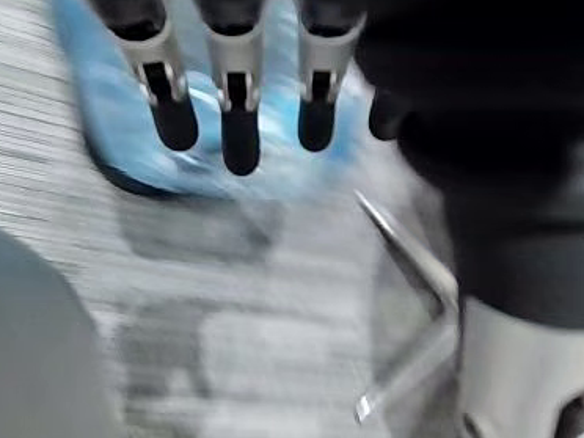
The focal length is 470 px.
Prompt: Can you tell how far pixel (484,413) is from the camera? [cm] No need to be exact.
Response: Somewhere near 7 cm.

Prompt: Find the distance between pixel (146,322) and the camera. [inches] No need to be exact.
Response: 21 in from the camera.

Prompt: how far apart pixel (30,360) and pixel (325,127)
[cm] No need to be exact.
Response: They're about 13 cm apart.

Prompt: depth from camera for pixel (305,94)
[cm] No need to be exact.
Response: 16 cm from the camera.

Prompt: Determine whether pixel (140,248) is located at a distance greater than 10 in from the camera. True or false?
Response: true

